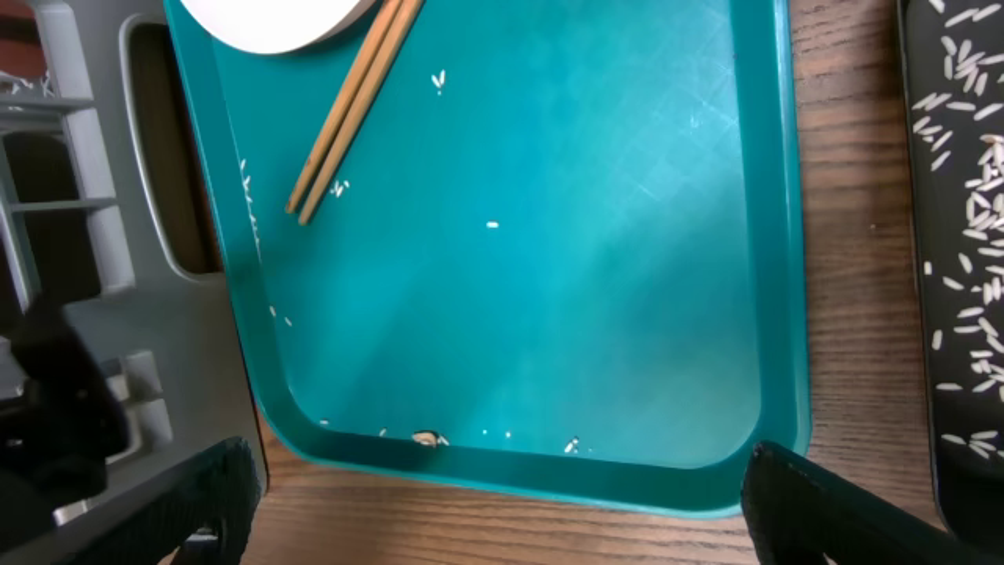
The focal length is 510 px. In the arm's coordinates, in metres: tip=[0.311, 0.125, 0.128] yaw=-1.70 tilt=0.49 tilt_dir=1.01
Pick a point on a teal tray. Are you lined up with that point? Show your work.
Teal tray: pixel (593, 322)
Spot straight below the gripper: (637, 299)
Error right in the image ≈ -0.019 m
Error up in the image ≈ -0.012 m
Image right, in the arm's axes = (cos(yaw), sin(yaw)) = (cos(-1.70), sin(-1.70)) = (-0.129, -0.992)
Image up, in the arm's axes = (-sin(yaw), cos(yaw)) = (0.992, -0.129)
Move = error right * image right + error up * image up = -0.019 * (-0.129, -0.992) + (-0.012) * (0.992, -0.129) = (-0.009, 0.020) m
New position = tip + move = (0.311, 0.125) + (-0.009, 0.020) = (0.302, 0.145) m
Length of the move = sqrt((-0.009)^2 + 0.020^2) = 0.022 m
Lined up (within 0.02 m)? 0.022 >= 0.02, so no
